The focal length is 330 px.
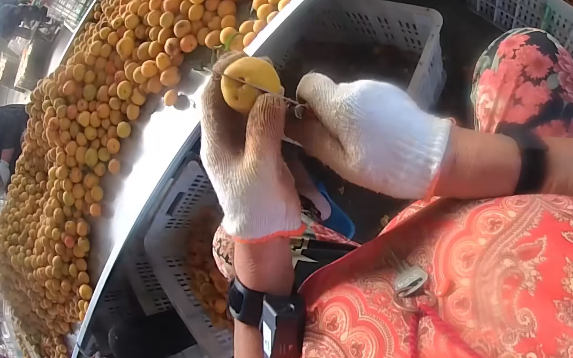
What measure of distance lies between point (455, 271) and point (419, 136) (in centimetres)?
9.4

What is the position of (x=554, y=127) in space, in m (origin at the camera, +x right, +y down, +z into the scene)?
(0.293, -0.056, 0.271)

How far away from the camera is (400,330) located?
0.608 ft

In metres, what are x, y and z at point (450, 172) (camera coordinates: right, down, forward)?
(0.109, -0.003, 0.201)

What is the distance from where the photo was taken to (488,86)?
341 millimetres

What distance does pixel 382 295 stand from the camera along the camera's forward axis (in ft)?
0.704

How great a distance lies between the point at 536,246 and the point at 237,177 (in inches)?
7.92

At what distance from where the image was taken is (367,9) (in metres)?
0.663

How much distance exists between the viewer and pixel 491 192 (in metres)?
0.193

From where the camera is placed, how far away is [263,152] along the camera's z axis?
23.0cm

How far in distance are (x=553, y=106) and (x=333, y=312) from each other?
0.321m

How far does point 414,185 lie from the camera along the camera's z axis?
20.9 centimetres

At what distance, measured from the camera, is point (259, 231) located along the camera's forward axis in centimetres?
24.7

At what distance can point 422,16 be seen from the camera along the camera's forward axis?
583mm

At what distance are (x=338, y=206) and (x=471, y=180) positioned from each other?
68.7 centimetres

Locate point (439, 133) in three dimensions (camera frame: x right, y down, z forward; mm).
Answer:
(104, -31, 207)

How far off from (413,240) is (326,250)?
0.245m
